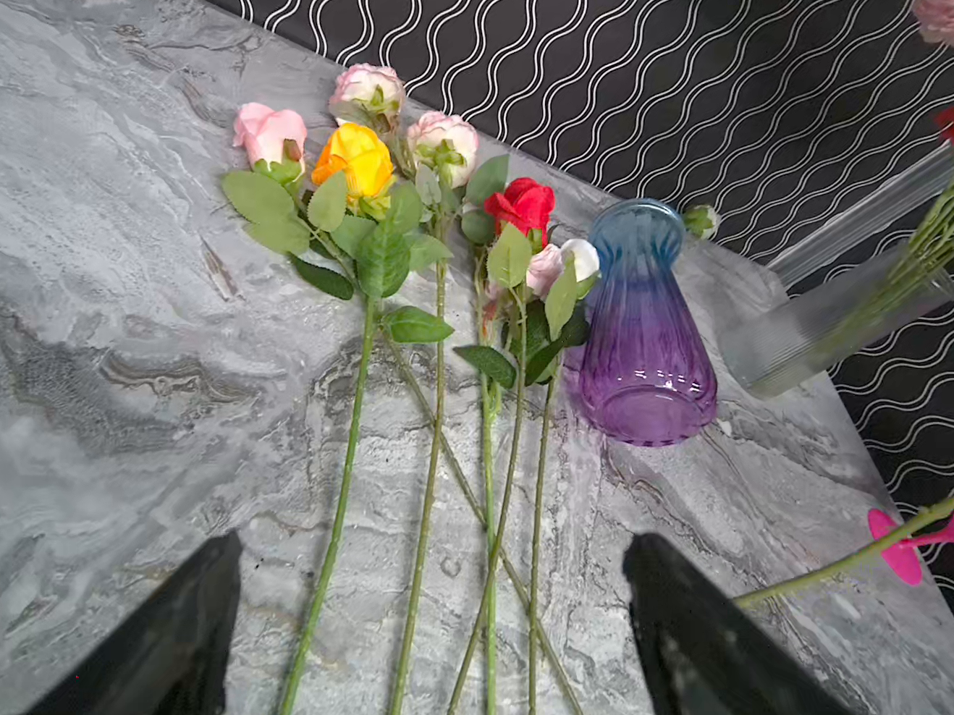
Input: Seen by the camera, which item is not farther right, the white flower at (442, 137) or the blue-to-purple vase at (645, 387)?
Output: the white flower
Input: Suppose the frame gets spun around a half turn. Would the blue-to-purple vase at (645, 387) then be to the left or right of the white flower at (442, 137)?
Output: left
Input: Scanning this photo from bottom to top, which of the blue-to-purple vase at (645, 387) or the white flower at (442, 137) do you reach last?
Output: the white flower
